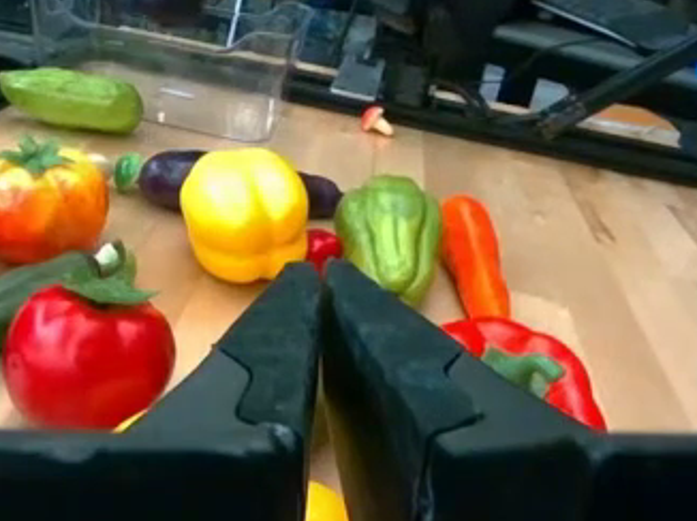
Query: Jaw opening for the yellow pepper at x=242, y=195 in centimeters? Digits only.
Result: 7.5
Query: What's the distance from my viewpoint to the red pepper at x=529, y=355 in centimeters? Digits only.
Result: 27.2
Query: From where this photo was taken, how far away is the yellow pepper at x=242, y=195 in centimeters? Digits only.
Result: 40.7
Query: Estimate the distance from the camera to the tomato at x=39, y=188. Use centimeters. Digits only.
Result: 38.9
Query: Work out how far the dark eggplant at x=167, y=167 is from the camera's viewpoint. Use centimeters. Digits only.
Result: 48.8
